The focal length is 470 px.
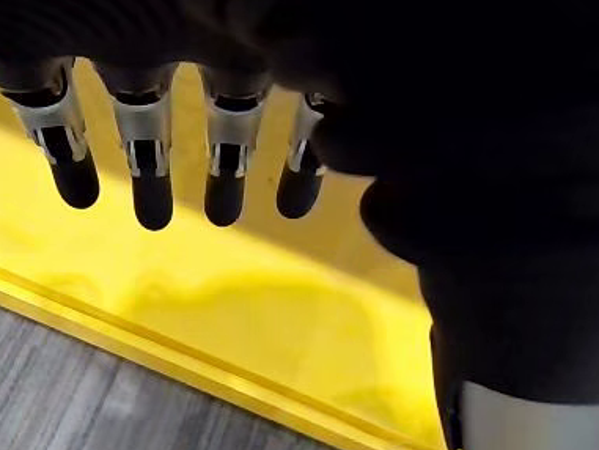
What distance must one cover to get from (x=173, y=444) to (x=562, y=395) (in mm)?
488

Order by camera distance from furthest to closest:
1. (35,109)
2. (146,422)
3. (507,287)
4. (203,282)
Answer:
(146,422) → (203,282) → (35,109) → (507,287)

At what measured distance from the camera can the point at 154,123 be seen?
0.129 metres

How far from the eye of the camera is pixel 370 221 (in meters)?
0.077

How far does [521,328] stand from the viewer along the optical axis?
2.83 inches

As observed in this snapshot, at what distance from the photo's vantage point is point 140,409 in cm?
50.1

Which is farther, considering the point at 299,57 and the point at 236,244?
the point at 236,244

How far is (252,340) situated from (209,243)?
9.3cm

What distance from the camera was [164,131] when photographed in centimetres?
13.7

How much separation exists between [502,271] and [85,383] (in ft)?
1.769

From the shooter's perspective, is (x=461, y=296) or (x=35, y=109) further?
(x=35, y=109)

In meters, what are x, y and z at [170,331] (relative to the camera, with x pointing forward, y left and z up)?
(0.362, 0.105, -0.086)

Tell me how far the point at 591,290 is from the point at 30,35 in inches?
4.14

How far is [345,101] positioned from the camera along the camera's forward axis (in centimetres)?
7.1

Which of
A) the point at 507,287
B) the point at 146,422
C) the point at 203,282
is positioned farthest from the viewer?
the point at 146,422

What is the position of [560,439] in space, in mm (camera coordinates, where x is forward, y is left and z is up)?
(116, -63, -53)

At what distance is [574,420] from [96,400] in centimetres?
50.4

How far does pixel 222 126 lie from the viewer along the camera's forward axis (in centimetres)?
13.5

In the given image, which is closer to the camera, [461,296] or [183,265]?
[461,296]

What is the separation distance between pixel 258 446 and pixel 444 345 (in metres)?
0.505

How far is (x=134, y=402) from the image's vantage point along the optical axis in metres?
0.503

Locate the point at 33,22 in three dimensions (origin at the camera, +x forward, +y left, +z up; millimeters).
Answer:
(76, 43, 33)

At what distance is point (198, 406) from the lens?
522 mm
